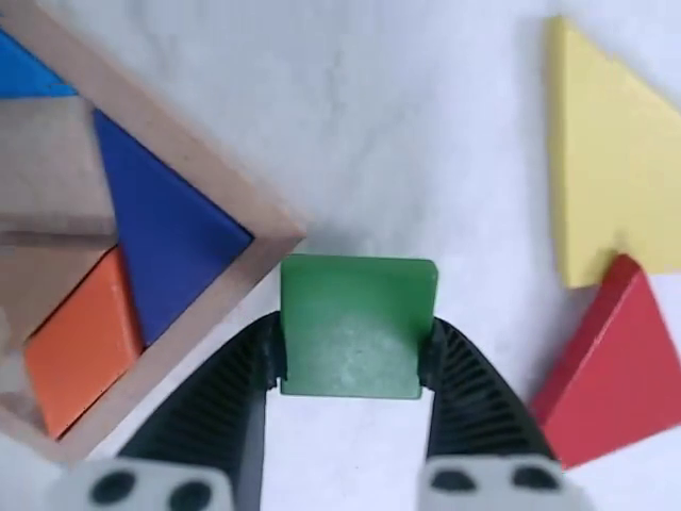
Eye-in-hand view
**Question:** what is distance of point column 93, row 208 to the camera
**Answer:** 5.0 inches

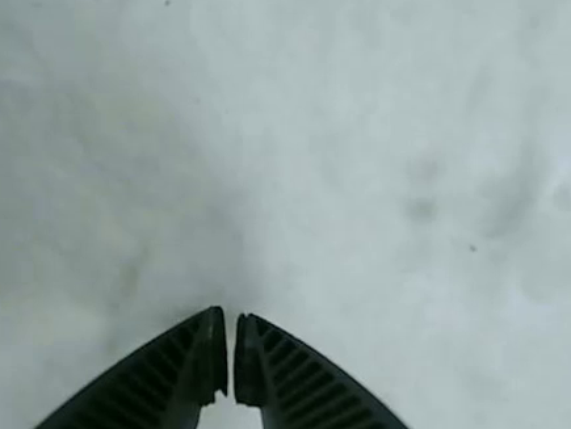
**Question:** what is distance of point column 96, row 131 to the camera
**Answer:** 4.4 inches

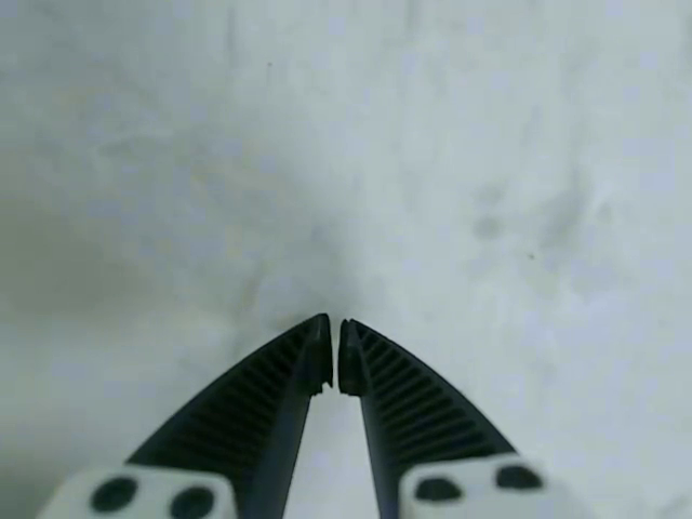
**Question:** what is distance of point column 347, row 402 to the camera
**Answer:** 5.2 inches

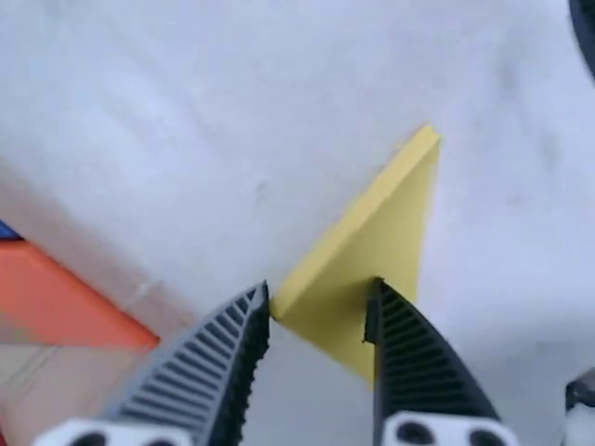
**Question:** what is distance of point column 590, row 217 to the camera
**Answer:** 4.7 inches

